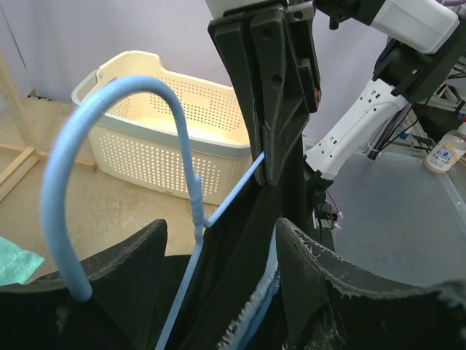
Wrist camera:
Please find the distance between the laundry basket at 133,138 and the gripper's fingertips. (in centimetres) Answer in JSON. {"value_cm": 43.7}
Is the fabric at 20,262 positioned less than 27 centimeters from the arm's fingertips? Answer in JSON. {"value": true}
